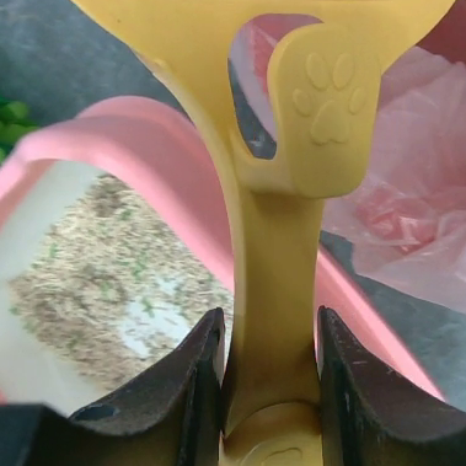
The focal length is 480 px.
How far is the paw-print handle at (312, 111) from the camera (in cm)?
8.7
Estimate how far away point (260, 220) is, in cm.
10.6
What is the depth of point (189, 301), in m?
0.415
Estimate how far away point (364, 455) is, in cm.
8.1
